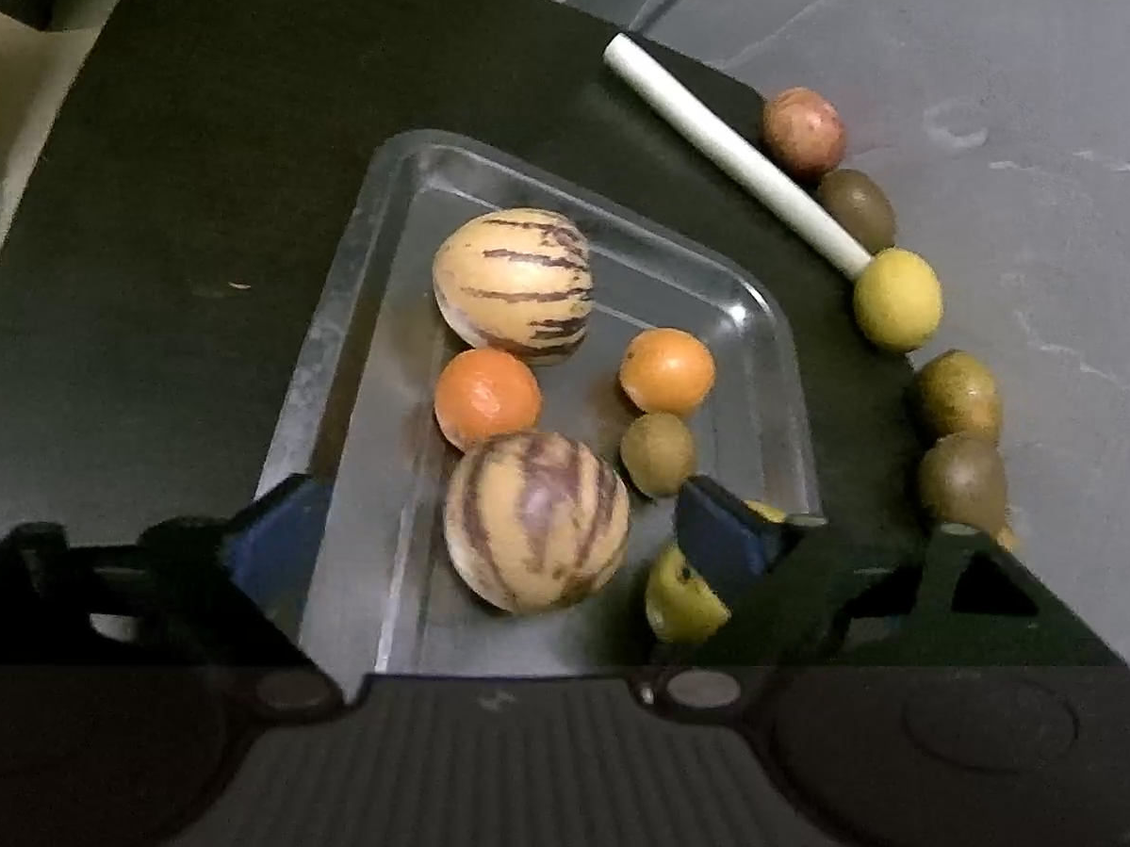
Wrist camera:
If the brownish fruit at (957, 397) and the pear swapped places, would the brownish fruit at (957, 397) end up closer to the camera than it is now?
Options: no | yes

yes

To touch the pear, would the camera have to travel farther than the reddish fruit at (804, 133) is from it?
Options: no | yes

no

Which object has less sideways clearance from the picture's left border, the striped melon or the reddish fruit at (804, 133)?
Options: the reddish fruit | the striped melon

the striped melon

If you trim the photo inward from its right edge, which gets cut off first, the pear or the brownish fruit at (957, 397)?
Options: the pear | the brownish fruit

the brownish fruit

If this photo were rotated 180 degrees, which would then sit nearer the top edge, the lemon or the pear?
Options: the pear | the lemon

the pear

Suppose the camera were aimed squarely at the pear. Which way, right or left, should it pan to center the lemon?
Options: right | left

right

